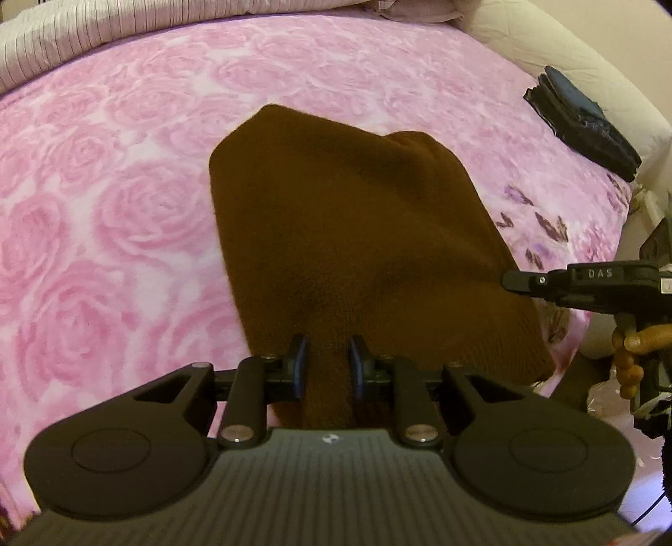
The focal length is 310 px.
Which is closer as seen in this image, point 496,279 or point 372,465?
point 372,465

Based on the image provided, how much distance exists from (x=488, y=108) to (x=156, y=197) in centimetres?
55.6

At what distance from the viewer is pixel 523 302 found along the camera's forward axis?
0.218 meters

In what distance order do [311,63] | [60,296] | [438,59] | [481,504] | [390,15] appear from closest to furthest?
[481,504] → [60,296] → [311,63] → [438,59] → [390,15]

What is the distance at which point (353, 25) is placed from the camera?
573 mm

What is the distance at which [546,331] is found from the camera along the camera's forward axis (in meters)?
0.243

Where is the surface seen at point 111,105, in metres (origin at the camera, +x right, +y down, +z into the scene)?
(-0.284, -0.214, 0.291)

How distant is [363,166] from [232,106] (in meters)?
0.204

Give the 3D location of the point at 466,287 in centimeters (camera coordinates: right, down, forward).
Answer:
(9.7, 1.2, 21.1)

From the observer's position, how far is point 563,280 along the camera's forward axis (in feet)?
0.673

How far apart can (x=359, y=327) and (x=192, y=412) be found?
0.120m

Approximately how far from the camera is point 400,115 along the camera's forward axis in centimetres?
37.8

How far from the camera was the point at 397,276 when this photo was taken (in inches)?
7.76

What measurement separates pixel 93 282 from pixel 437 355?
0.799ft

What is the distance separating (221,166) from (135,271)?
102 mm

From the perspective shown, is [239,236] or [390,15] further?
[390,15]

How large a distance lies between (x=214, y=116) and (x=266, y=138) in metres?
0.136

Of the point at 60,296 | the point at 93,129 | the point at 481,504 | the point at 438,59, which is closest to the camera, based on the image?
the point at 481,504

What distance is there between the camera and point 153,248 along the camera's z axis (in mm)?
207

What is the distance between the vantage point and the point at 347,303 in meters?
0.181

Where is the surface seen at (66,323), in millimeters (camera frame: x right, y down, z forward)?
(-185, 37, 161)

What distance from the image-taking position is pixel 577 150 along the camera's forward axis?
50.3cm
